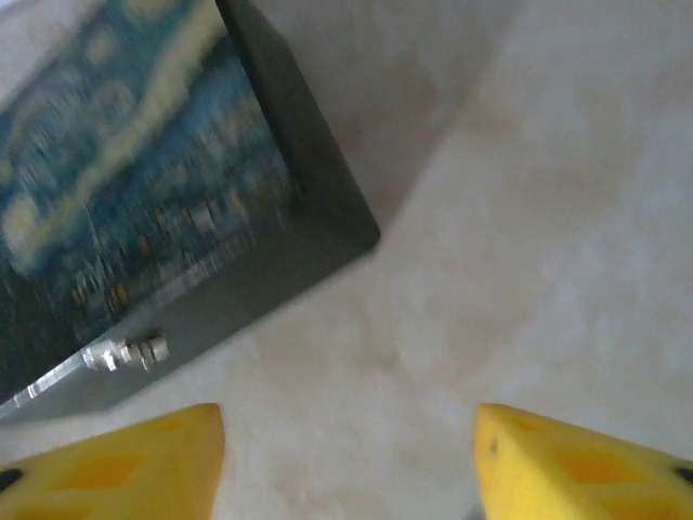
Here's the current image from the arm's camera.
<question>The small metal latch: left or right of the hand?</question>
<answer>left</answer>
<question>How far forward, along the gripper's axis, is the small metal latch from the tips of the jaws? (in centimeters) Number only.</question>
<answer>8.3</answer>
